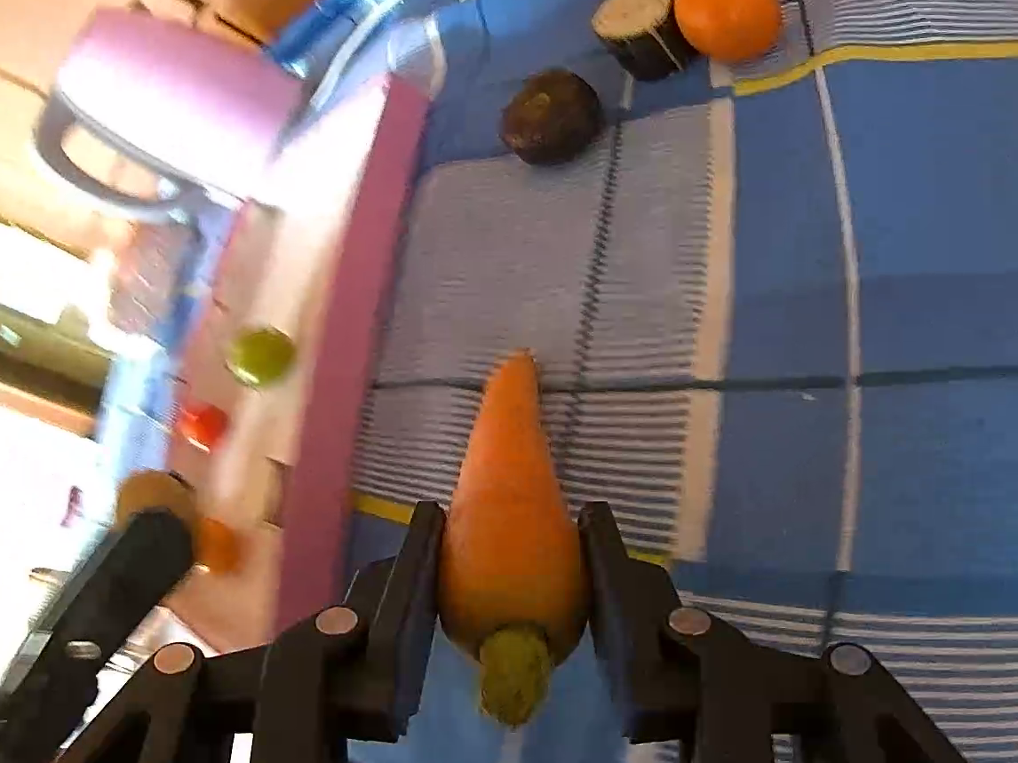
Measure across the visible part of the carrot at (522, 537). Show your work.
True size ≈ 2.7 cm
Opposite edges: (443, 554), (577, 527)
Size in the image = √((577 − 443)² + (554 − 527)²) = 137 px
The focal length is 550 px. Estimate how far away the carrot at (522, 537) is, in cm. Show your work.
Distance from the camera = focal length × true size ÷ size in the image = 550 × 2.7 ÷ 137 = 10.8 cm
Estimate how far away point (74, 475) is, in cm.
194.4
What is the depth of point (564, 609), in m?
0.092
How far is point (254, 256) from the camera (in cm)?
36.5
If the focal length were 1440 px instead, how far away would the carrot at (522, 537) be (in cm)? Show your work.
Distance from the camera = focal length × true size ÷ size in the image = 1440 × 2.7 ÷ 137 = 28.4 cm
